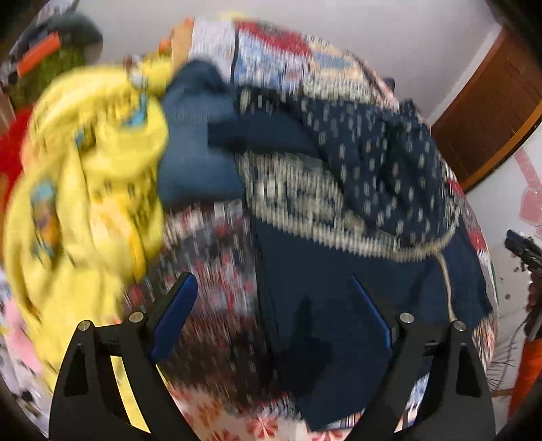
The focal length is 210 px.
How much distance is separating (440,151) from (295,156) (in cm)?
221.5

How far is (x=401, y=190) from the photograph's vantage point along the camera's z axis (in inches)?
9.39

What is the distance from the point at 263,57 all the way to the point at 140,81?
0.927ft

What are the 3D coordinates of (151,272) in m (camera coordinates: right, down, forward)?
(-0.130, 0.058, 0.193)

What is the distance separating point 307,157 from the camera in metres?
0.248

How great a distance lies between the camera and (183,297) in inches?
3.47

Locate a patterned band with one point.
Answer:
(305,195)

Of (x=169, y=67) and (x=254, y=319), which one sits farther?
(x=169, y=67)

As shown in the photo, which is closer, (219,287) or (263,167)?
(219,287)

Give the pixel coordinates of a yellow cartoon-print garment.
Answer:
(88,170)

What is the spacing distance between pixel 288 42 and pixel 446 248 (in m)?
0.618

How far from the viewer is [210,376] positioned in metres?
0.161

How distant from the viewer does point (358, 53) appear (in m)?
1.009

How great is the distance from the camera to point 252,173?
236 millimetres

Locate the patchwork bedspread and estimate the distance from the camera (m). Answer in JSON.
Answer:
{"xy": [210, 244], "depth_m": 0.211}

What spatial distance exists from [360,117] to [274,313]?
332 mm

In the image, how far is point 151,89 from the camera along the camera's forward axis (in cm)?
23.1

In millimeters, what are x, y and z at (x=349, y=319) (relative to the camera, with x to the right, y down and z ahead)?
(69, 88, 159)

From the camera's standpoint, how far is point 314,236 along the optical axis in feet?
0.658

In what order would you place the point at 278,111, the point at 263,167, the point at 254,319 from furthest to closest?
the point at 278,111 → the point at 263,167 → the point at 254,319
